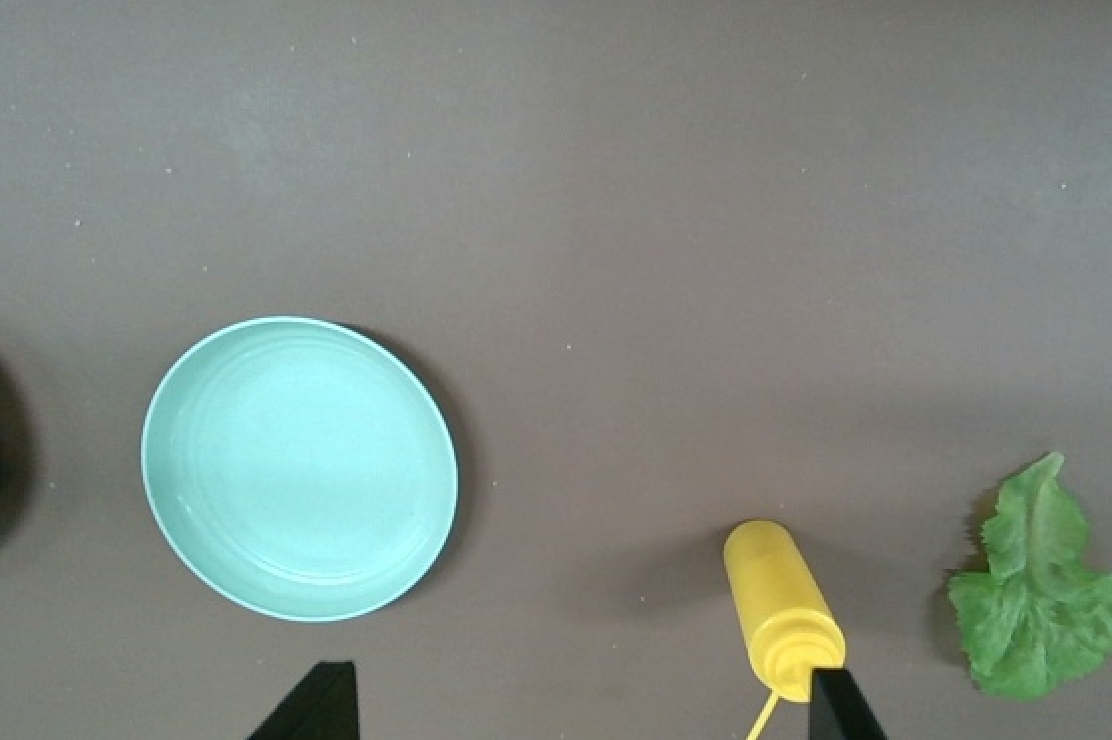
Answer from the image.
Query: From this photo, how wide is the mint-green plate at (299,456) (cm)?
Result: roughly 19.6 centimetres
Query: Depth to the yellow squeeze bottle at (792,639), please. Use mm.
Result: Depth: 369 millimetres.
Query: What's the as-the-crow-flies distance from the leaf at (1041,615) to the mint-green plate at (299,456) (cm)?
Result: I get 50.1 centimetres.
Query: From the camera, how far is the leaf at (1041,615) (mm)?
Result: About 510 millimetres.
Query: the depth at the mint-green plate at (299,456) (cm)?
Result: Estimated at 49.8 centimetres.
